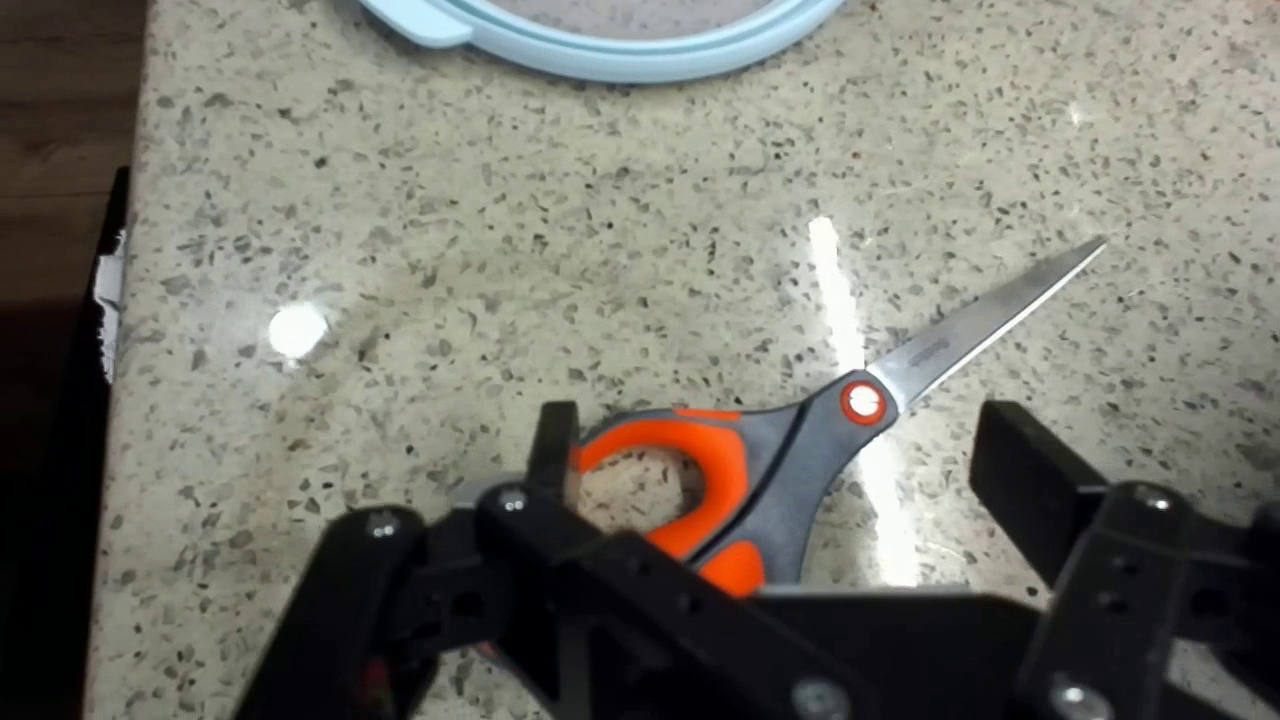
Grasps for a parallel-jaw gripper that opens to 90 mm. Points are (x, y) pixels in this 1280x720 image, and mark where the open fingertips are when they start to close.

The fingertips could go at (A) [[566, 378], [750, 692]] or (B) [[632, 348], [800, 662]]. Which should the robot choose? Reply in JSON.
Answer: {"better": "B", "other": "slips"}

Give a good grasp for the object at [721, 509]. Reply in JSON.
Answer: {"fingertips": [[755, 336], [874, 581]]}

